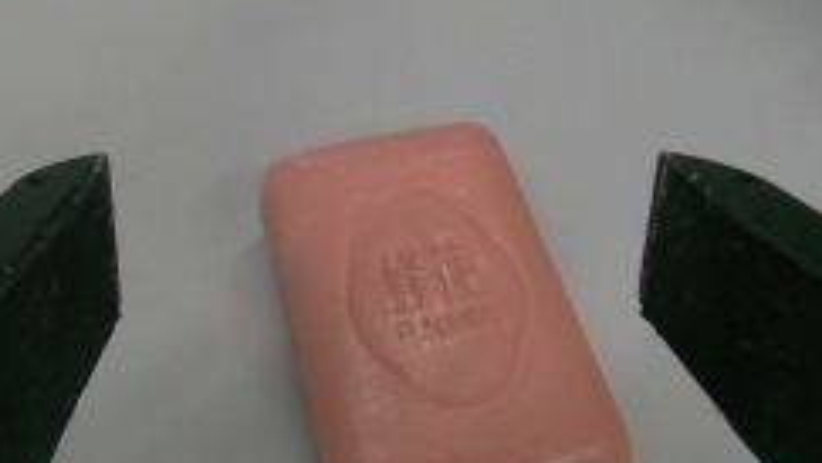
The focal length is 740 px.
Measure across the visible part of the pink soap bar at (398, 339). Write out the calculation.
True size ≈ 5.1 cm
Endpoints: (299, 365), (565, 298)
Size in pixels = √((565 − 299)² + (365 − 298)²) = 274 px
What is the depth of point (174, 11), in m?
0.210
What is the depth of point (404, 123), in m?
0.190
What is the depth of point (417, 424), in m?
0.123
